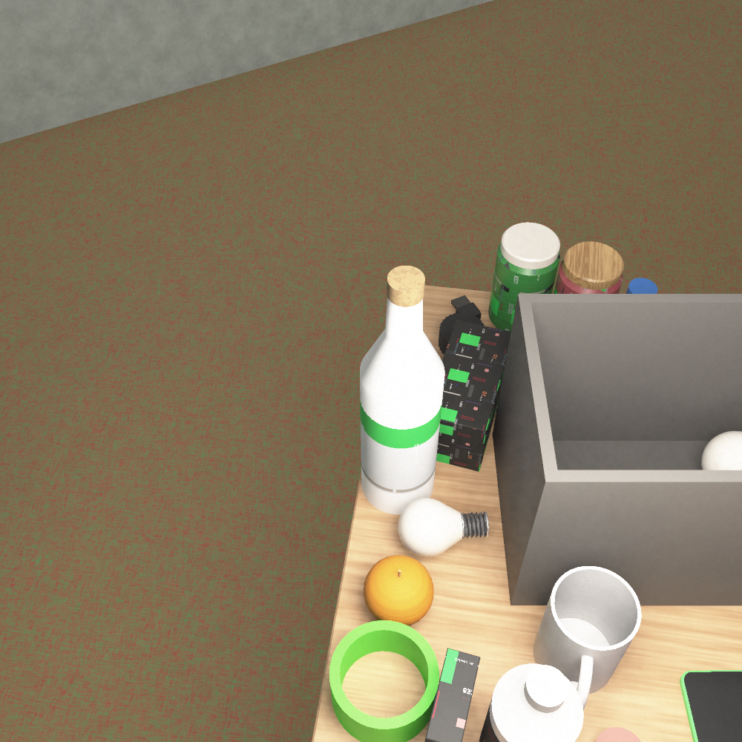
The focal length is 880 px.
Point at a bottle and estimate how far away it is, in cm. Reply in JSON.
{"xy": [401, 401], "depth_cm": 75.8}
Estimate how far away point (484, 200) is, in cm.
266.0
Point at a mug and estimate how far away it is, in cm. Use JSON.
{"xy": [591, 621], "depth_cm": 82.0}
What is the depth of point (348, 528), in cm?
195.0
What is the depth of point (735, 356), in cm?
84.9
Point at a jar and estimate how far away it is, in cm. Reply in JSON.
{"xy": [522, 268], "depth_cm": 97.5}
